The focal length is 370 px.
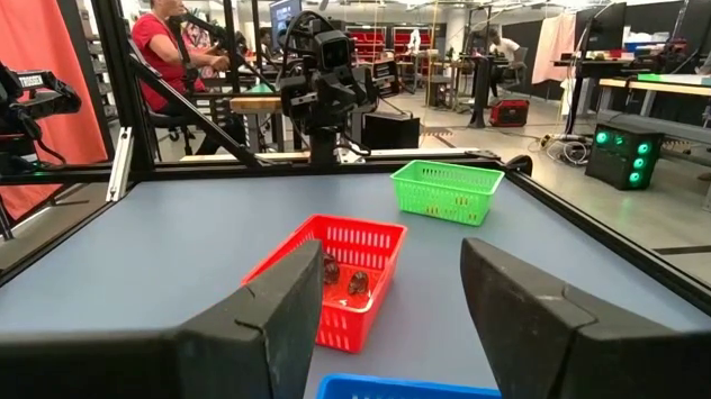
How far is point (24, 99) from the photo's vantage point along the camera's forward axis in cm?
69.3

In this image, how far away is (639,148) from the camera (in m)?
2.775

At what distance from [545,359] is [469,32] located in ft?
15.968

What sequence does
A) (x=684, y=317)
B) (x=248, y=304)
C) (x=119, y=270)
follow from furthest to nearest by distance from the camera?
(x=119, y=270) → (x=684, y=317) → (x=248, y=304)

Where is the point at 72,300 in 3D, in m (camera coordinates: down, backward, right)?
(0.102, -0.365, -0.286)

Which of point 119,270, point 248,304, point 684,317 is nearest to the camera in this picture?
point 248,304

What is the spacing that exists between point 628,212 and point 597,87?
5.725 ft

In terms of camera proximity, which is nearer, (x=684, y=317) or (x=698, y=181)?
(x=684, y=317)

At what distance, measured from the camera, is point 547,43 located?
4.178m

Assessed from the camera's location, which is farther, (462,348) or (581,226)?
(581,226)

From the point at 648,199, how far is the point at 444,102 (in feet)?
8.393

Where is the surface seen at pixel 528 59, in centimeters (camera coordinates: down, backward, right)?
(-169.7, -439.6, 208.4)

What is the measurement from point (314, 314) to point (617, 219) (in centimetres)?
290.1

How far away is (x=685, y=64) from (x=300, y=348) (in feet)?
14.355

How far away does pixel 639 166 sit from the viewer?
283.2cm

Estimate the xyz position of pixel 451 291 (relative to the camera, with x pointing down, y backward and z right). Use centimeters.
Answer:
(9.7, -38.6, 10.1)

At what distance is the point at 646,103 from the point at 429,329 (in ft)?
12.883

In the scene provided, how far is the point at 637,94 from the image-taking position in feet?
11.038

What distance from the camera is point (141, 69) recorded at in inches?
26.44

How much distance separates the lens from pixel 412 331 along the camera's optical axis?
33.0 centimetres

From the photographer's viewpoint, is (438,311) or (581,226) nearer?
(438,311)

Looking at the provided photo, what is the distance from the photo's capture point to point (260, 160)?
74.2cm

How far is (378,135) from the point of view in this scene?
2779mm
